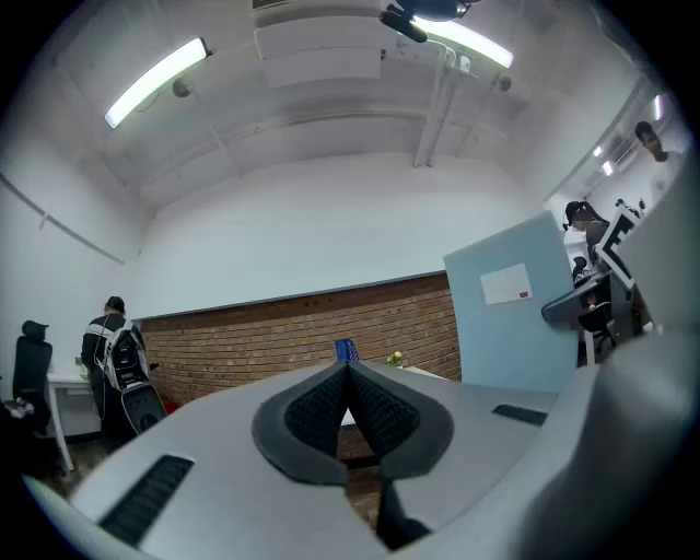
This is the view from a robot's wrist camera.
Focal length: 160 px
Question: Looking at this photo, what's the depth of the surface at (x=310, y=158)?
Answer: About 1.574m

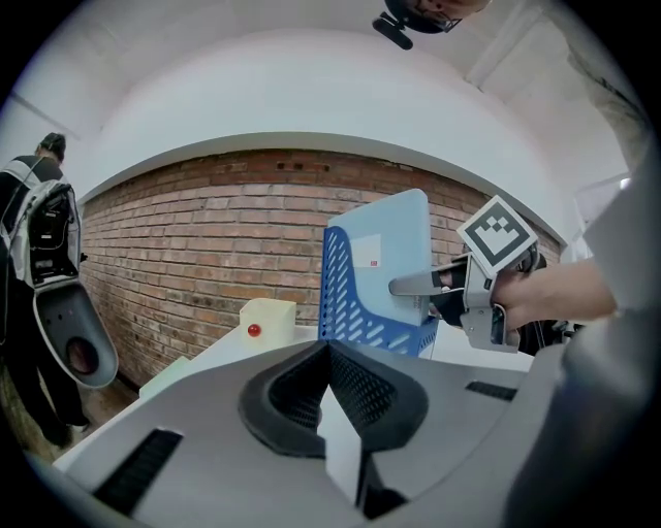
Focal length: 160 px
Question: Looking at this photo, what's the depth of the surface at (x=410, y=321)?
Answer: About 0.208m

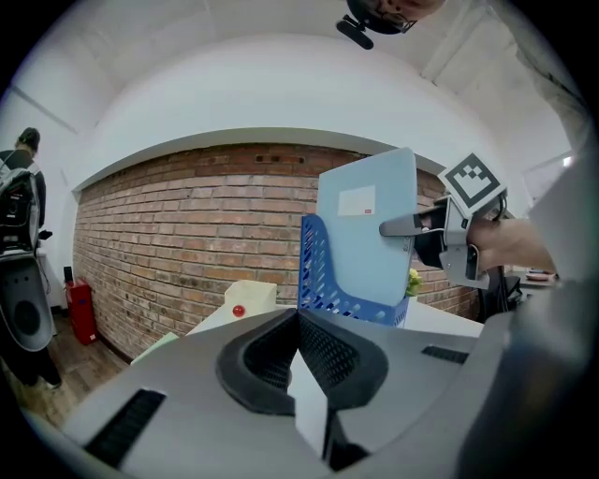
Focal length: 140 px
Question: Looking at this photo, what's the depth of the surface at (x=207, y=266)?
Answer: About 0.527m

